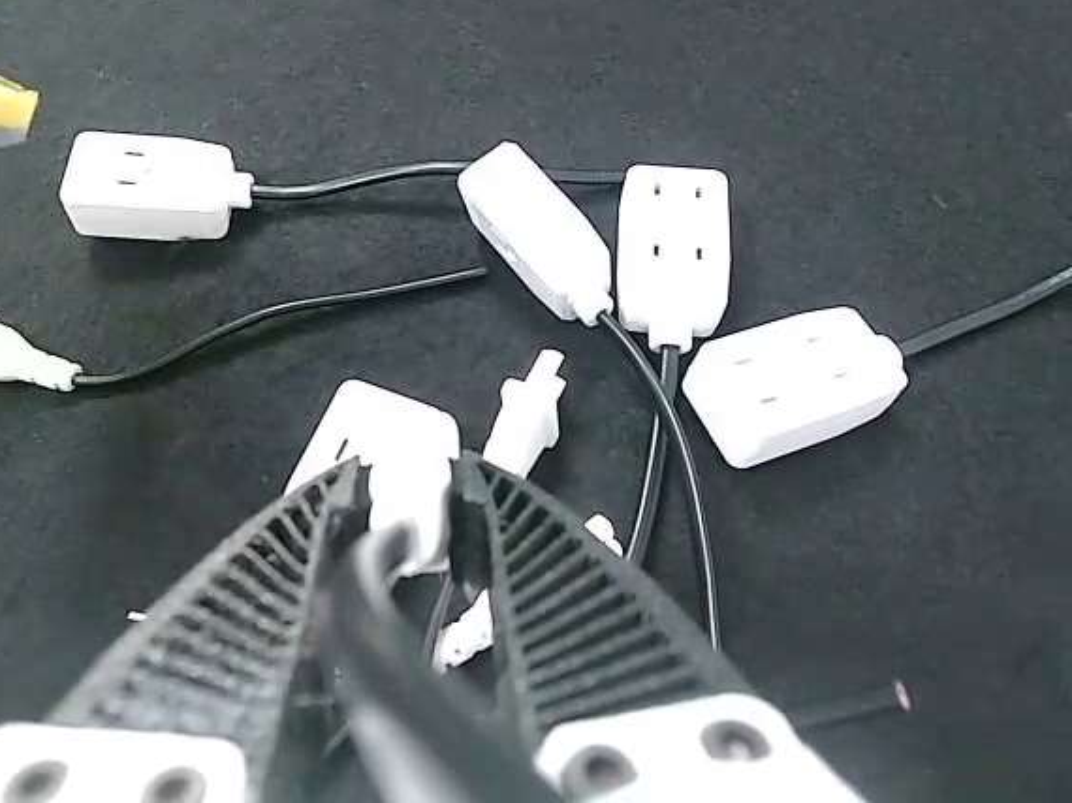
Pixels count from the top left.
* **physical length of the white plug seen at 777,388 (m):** 0.051
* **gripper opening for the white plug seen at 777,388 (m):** 0.031
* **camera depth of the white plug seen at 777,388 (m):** 0.208
